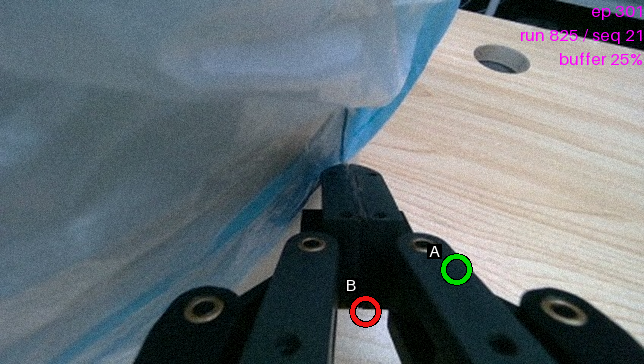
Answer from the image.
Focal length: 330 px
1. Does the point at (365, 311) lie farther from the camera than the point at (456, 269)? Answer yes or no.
Yes
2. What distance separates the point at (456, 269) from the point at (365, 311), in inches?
4.0 in
